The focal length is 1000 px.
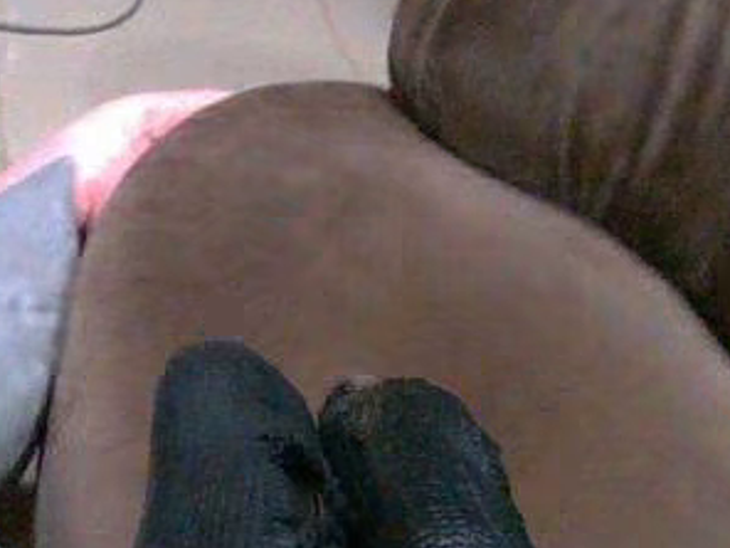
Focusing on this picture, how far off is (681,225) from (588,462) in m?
0.271

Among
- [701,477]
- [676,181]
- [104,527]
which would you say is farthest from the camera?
[676,181]

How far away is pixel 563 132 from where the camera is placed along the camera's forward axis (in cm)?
81.9

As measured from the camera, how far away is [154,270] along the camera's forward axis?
0.627 m

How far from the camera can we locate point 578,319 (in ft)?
2.381

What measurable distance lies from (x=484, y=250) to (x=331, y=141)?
0.472 feet

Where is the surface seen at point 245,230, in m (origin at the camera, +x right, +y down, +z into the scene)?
(-0.080, -0.028, 0.662)

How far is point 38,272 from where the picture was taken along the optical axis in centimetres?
63.0

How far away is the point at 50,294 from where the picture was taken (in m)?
0.628

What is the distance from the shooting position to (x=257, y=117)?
783 mm

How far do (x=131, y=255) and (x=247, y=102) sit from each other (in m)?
0.223

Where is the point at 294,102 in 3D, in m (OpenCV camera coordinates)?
(-0.059, -0.138, 0.825)

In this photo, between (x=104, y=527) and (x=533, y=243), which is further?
(x=533, y=243)

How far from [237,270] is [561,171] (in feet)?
1.054

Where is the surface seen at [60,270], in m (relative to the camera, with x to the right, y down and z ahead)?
(-0.202, -0.002, 0.648)

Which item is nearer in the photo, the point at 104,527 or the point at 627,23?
the point at 104,527

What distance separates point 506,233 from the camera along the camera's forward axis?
2.547 ft

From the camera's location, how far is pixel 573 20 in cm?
77.9

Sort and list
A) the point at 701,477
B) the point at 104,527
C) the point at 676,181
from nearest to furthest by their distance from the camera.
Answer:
the point at 104,527
the point at 701,477
the point at 676,181

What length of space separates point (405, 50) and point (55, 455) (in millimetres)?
446

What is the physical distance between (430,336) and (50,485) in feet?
0.817

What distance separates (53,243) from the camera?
25.69 inches
